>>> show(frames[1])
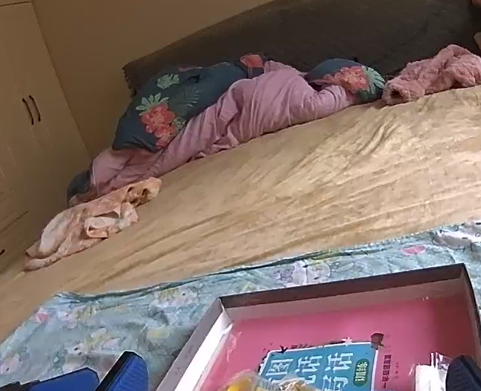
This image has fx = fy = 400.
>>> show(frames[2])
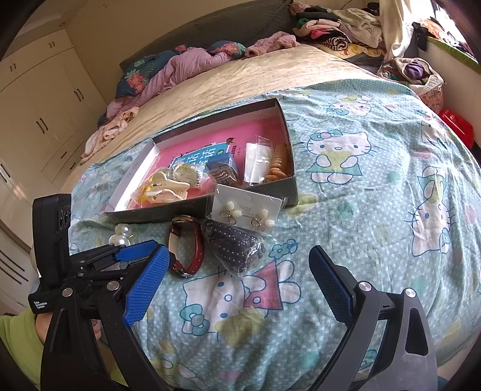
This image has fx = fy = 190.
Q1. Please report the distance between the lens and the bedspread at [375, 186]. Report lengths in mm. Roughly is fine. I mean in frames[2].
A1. About 163 mm.

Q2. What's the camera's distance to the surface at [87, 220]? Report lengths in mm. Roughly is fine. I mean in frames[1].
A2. Somewhere near 1209 mm.

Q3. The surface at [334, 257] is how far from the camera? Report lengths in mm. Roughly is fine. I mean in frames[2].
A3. The depth is 138 mm.

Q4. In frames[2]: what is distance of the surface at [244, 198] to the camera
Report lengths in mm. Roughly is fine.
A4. I'd estimate 172 mm.

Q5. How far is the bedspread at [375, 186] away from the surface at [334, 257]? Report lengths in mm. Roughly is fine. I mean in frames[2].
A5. About 97 mm, straight-line.

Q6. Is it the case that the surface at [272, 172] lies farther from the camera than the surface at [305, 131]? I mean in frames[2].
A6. No

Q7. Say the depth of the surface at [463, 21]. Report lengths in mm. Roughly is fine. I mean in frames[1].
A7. The depth is 1645 mm.

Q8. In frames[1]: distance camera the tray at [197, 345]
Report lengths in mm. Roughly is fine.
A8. 430 mm.

